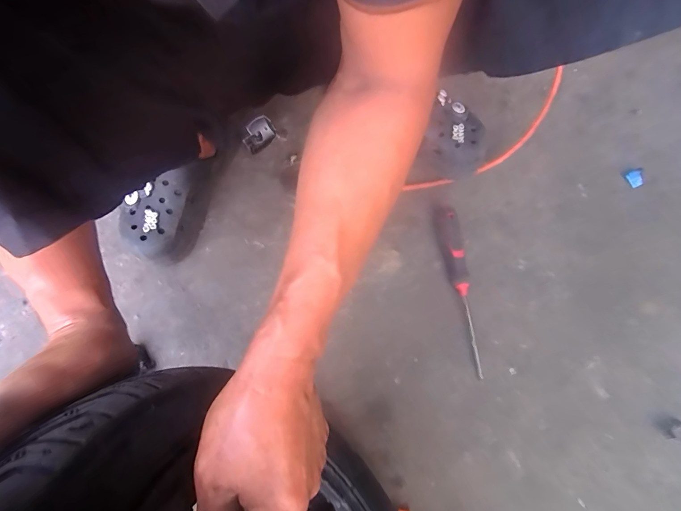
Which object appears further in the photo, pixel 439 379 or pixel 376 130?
pixel 439 379

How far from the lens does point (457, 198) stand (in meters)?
0.504

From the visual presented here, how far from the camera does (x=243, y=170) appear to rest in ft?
1.723

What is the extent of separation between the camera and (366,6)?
0.558ft

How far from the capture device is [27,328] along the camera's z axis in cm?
46.9

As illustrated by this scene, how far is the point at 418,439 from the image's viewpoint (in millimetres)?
422

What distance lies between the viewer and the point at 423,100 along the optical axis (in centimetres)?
21.9

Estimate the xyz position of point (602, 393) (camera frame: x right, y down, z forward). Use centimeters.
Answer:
(32.7, 17.3, 43.0)

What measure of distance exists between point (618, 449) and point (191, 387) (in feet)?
1.600

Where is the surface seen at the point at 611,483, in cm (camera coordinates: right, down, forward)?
(31.5, 26.6, 40.1)

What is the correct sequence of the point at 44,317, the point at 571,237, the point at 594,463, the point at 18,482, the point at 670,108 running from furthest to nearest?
the point at 670,108
the point at 571,237
the point at 594,463
the point at 44,317
the point at 18,482

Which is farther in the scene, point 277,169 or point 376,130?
point 277,169

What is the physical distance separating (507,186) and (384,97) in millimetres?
370

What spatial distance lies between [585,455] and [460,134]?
1.407 feet

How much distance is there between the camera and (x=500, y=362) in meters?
0.445

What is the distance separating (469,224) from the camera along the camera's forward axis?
503mm

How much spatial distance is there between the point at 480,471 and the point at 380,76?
0.442 m

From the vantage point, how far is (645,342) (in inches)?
17.49

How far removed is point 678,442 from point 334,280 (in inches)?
19.41

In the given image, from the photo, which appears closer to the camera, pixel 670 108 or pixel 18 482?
pixel 18 482

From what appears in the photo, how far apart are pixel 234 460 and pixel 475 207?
45.0 centimetres

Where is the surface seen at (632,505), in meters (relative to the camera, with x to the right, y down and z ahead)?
(0.334, 0.286, 0.393)

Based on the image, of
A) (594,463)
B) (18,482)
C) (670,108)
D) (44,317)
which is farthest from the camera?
(670,108)
